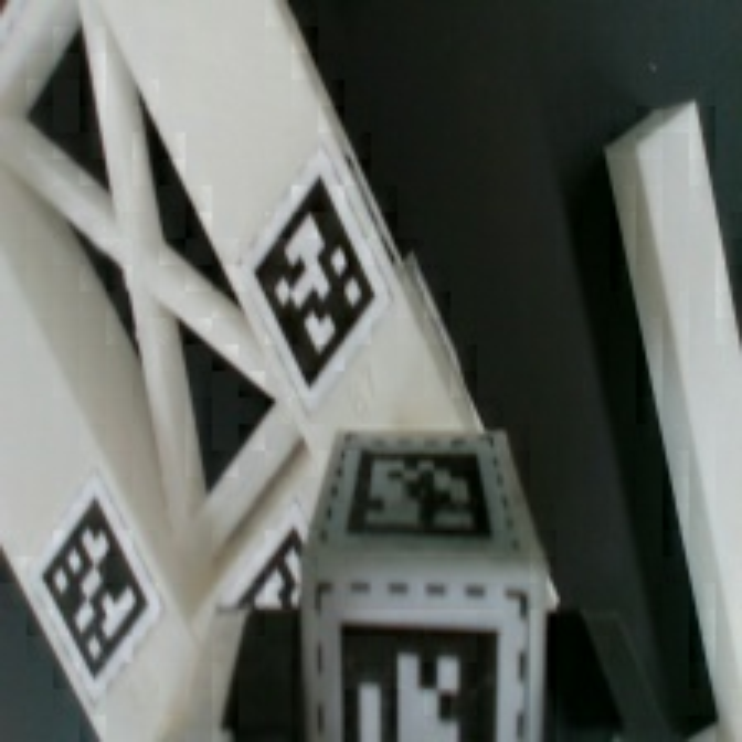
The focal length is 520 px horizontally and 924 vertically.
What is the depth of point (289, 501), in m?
0.127
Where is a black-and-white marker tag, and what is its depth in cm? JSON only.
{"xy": [101, 601], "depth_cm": 13.3}
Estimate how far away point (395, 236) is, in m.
0.214
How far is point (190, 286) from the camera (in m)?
0.135
